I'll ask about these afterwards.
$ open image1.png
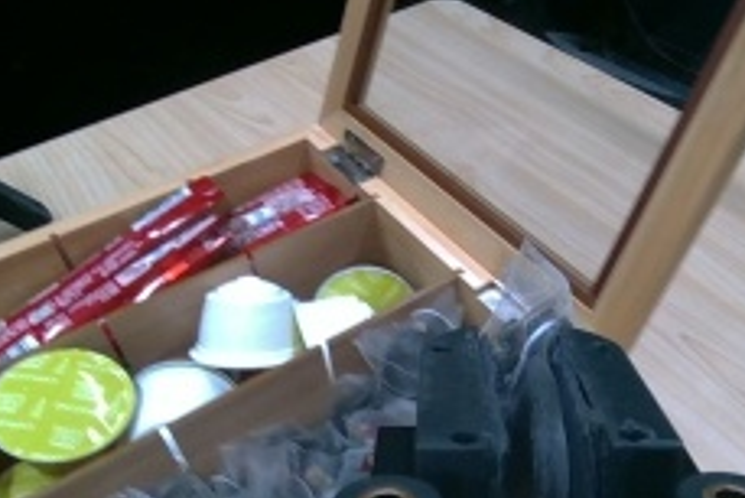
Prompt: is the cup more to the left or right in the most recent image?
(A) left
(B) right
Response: A

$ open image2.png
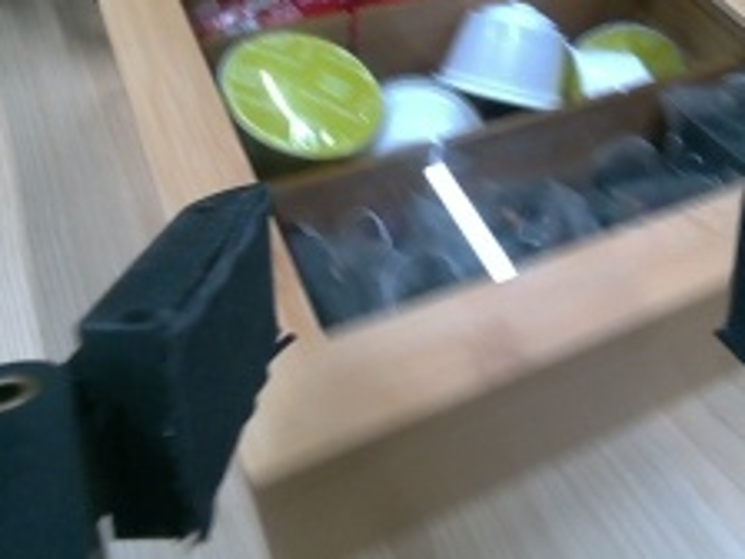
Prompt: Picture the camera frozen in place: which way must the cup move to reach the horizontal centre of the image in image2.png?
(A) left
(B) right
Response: A

